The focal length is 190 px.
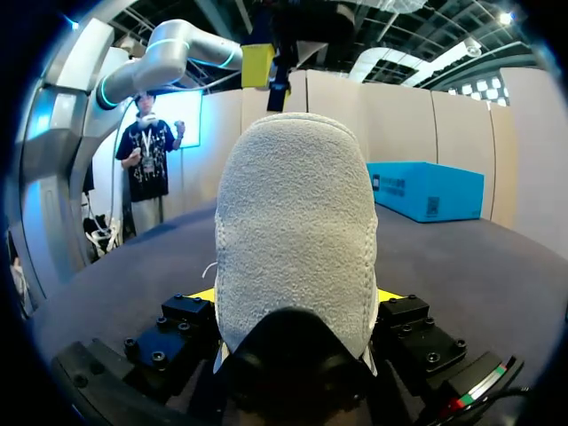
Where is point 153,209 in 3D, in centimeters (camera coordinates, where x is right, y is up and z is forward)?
(-105.3, 6.8, 107.7)

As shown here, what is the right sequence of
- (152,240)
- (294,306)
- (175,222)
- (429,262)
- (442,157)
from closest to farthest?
1. (294,306)
2. (429,262)
3. (152,240)
4. (175,222)
5. (442,157)

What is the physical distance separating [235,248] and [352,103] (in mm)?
1932

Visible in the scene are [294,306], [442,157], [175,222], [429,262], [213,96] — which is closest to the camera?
[294,306]

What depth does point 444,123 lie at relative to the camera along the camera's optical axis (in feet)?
4.419

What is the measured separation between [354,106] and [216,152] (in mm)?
1480

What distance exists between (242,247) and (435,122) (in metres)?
2.235

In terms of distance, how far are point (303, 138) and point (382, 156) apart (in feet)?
6.166

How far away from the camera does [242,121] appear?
175.4cm

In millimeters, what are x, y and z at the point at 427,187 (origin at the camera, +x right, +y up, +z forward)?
(295, 69, 343)

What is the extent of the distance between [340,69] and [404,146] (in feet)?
12.412

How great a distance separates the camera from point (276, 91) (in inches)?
7.78

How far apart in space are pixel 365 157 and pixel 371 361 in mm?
1866

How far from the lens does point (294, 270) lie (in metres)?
0.065

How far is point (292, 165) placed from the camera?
2.75 inches

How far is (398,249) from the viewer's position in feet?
0.808

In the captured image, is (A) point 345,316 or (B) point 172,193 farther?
(B) point 172,193

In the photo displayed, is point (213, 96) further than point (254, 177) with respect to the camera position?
Yes

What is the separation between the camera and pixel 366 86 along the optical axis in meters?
1.491

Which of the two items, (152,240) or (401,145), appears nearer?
(152,240)

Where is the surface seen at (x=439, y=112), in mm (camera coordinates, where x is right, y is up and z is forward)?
(1550, 1148, 1326)

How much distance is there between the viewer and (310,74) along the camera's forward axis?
4.482 ft

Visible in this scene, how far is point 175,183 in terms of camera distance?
5.203ft
